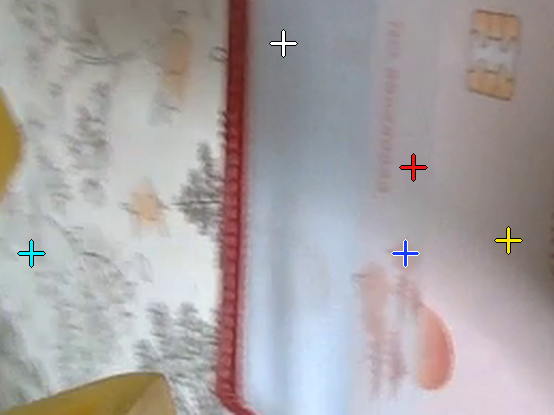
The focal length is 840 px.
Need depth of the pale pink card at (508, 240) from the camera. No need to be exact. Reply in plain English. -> 12 centimeters, roughly.
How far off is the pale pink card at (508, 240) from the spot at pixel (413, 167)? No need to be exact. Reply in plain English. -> It's about 2 centimeters.
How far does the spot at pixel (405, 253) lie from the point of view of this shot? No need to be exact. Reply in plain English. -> The camera is 14 centimeters from the spot at pixel (405, 253).
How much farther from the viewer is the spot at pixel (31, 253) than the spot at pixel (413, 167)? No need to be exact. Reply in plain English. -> 17 centimeters farther.
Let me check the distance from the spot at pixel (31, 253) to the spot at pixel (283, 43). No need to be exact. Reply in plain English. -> Best guess: 17 centimeters.
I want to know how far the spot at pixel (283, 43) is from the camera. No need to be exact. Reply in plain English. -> Around 16 centimeters.
